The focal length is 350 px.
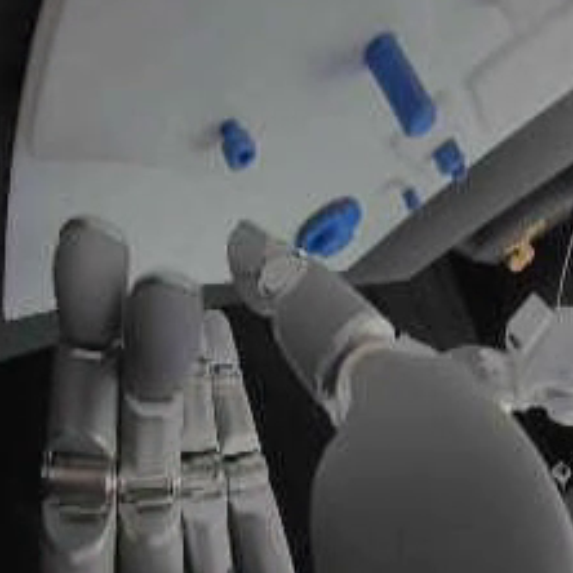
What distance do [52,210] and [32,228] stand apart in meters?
0.012

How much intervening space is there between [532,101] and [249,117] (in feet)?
0.923

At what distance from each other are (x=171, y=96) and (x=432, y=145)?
0.740 feet

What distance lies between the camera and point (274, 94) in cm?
15.7

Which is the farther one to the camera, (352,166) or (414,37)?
(352,166)

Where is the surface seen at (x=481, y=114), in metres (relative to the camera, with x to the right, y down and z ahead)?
(0.160, -0.125, 0.263)

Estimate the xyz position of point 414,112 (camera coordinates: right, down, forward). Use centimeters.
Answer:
(5.2, -6.1, 13.8)

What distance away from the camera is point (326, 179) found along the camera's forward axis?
9.97 inches

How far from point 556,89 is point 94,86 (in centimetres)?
37.1

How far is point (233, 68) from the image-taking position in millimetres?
133

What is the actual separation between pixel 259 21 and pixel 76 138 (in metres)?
0.074

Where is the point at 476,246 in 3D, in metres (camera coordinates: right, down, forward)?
(0.806, -0.171, 1.381)

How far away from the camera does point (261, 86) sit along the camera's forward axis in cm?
14.9

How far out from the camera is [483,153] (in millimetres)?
343

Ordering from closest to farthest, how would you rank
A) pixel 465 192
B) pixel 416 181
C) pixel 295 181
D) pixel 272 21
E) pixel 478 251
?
pixel 272 21, pixel 295 181, pixel 416 181, pixel 465 192, pixel 478 251

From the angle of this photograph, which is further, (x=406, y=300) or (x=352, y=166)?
(x=406, y=300)

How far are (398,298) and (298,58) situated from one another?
5.103ft

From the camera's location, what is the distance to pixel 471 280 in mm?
2721

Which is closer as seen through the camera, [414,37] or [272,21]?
[272,21]

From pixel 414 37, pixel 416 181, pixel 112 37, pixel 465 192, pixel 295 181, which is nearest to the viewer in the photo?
pixel 112 37

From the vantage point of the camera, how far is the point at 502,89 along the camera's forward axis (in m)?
0.235

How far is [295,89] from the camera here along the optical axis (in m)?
0.161

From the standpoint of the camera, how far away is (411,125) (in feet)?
0.458
